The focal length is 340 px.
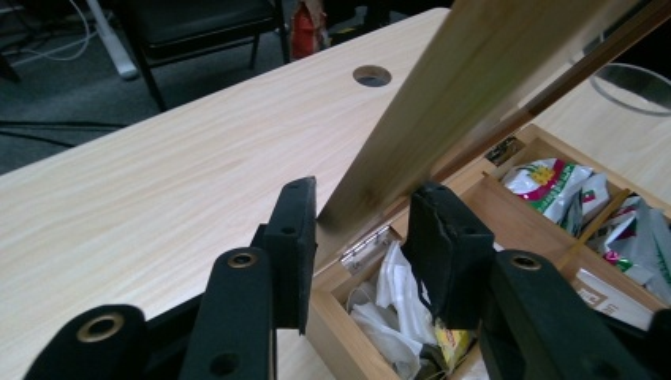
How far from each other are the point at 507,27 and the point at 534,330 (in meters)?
0.044

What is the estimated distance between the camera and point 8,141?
1.184 meters

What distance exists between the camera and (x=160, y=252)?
0.886 ft

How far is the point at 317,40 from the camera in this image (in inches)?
59.27

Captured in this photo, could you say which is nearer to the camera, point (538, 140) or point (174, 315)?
point (174, 315)

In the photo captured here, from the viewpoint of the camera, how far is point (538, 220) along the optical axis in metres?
0.218

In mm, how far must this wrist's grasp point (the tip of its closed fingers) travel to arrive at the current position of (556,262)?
156

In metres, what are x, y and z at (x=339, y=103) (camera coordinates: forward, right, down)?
(0.399, 0.004, -0.100)

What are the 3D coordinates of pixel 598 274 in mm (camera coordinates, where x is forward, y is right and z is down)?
(196, 152, 49)

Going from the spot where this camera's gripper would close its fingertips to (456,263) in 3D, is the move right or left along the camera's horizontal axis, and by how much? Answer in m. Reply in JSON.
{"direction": "right", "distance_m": 0.017}

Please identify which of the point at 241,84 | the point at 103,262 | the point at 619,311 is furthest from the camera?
the point at 241,84

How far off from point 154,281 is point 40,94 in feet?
5.143

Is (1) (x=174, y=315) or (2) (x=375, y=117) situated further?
(2) (x=375, y=117)

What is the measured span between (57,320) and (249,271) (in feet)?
0.827

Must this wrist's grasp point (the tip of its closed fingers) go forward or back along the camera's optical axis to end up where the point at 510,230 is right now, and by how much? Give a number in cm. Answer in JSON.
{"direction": "forward", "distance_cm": 12.0}

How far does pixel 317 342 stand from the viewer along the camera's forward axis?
21.2cm

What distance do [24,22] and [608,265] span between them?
2.347 meters

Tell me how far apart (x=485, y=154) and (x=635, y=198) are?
9.8cm

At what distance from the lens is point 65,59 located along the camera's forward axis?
149.9 centimetres

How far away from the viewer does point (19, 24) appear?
163.2 centimetres

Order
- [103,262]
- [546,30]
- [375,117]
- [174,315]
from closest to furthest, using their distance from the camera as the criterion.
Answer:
[546,30] < [174,315] < [103,262] < [375,117]

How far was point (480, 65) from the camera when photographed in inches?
1.90

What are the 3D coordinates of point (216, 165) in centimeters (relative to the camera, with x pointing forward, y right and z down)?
(33.0, -11.5, -2.4)

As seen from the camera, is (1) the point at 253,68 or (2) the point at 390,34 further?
(1) the point at 253,68

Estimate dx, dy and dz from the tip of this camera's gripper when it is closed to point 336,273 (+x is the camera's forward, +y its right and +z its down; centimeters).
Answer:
(7.3, -0.9, 3.7)

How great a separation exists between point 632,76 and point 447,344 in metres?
0.293

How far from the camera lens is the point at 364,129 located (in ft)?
1.223
